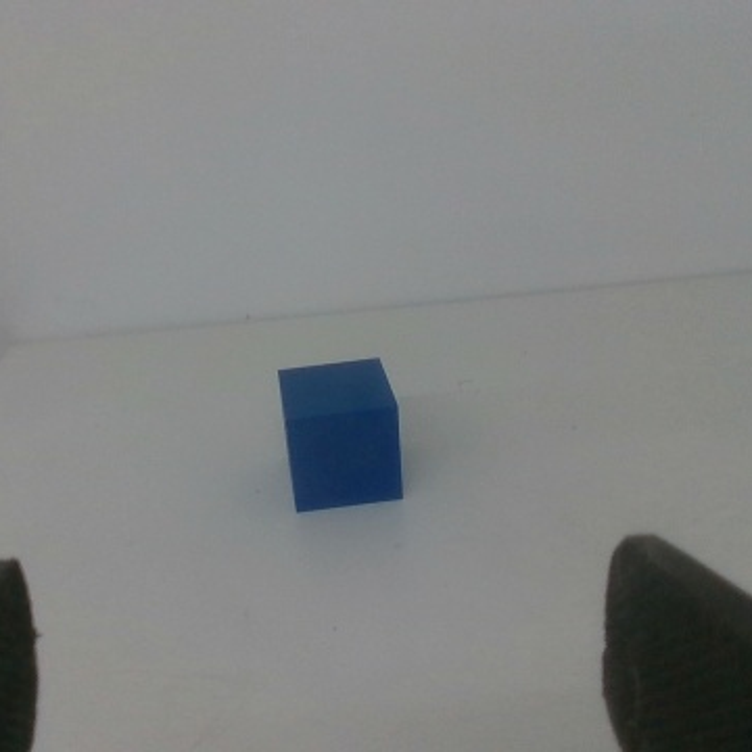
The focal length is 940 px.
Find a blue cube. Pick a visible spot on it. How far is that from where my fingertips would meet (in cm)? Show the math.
Where the fingertips would meet: pixel (326, 621), depth ~ 11.9 cm
Blue cube: pixel (337, 435), depth ~ 41.9 cm
Forward = object depth - fingertip depth = 41.9 - 11.9 = 30.0 cm
Right of the fingertips ~ 1.5 cm
Down from the fingertips ~ -0.4 cm
Straight-line distance = sqrt(forward**2 + right**2 + down**2) = sqrt(30.0**2 + 1.5**2 + (-0.4)**2) = 30.0 cm
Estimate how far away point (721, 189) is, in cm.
61.6
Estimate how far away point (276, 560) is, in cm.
41.5
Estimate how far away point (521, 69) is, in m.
0.577
